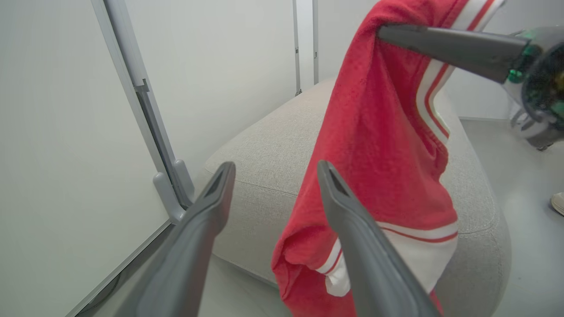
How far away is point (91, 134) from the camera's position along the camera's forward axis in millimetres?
475

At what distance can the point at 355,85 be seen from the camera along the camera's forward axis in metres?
0.152

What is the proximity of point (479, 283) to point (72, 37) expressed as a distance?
31.46 inches

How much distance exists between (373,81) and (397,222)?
0.116 metres

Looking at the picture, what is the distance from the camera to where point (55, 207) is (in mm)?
424

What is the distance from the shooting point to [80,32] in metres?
0.428

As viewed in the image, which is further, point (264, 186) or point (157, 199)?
point (157, 199)

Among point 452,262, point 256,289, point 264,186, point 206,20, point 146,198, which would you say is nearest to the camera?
point 452,262

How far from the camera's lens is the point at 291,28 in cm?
135.5

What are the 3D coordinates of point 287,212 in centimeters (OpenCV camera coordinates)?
(0.8, 10.0, 35.3)

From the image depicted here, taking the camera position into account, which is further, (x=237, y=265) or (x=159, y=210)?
(x=159, y=210)

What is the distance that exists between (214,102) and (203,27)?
25.6 centimetres

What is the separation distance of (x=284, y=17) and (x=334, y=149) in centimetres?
134.2

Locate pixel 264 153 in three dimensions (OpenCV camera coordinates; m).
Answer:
(-0.037, 0.005, 0.442)

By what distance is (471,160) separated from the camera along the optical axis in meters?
0.369

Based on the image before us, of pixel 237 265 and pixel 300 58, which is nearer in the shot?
pixel 237 265

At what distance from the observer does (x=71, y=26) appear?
413mm

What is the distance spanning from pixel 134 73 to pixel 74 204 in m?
0.343

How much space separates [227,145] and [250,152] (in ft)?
0.330

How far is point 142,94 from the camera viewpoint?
22.68 inches

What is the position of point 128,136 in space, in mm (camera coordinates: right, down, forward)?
(-399, -39, 553)

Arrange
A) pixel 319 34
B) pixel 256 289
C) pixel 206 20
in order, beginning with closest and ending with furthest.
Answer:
pixel 256 289
pixel 206 20
pixel 319 34

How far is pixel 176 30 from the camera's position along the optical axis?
0.634 meters
